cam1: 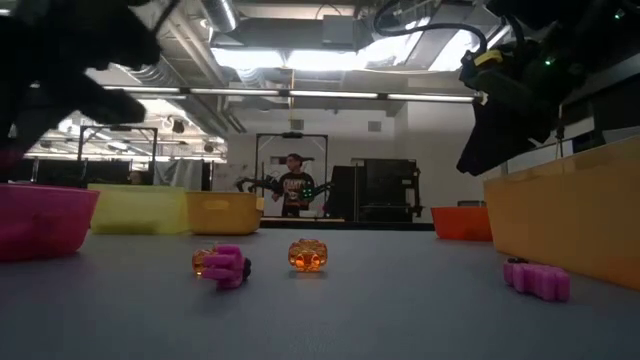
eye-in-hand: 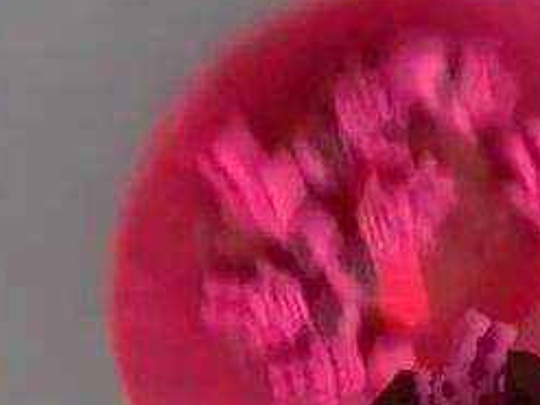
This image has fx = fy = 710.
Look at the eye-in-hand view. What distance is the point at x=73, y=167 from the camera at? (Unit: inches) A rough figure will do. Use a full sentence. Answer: The z-distance from the camera to the point at x=73, y=167 is 6 inches.
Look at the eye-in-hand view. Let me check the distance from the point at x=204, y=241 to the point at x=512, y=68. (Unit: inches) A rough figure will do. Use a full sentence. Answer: The vector from the point at x=204, y=241 to the point at x=512, y=68 has a length of 3 inches.
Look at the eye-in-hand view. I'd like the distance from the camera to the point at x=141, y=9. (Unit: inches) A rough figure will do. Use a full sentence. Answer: The camera sees the point at x=141, y=9 at a depth of 6 inches.
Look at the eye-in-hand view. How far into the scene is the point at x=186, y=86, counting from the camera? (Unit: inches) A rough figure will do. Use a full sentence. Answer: The distance between the lens and the point at x=186, y=86 is 6 inches.
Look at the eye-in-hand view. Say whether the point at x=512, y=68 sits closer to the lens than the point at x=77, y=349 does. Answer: yes
